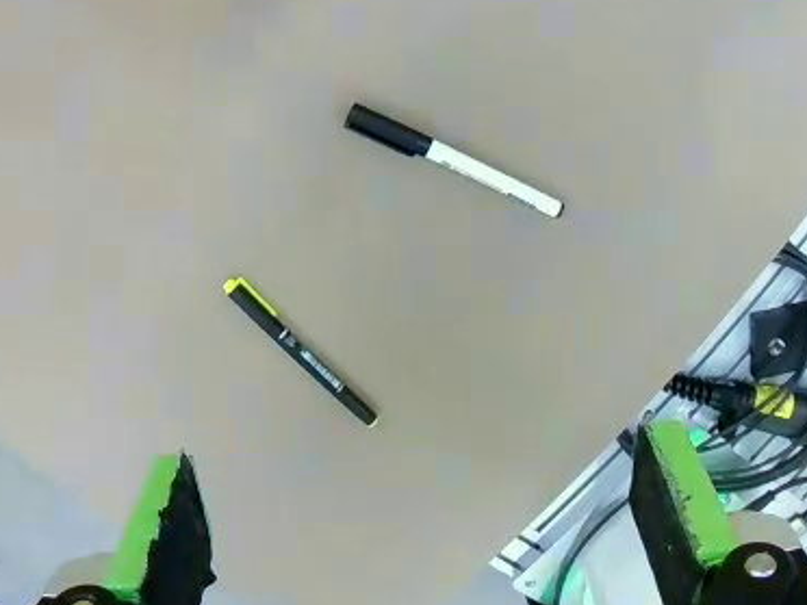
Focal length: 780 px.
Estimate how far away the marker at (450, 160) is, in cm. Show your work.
True size ≈ 13.5 cm
Edges: (350, 115), (560, 210)
Size in pixels = √((560 − 350)² + (210 − 115)²) = 230 px
Depth = focal length × true size / size in pixels = 780 × 13.5 / 230 = 45.8 cm
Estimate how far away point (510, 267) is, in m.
0.48
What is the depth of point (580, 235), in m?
0.47
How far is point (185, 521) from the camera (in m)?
0.13
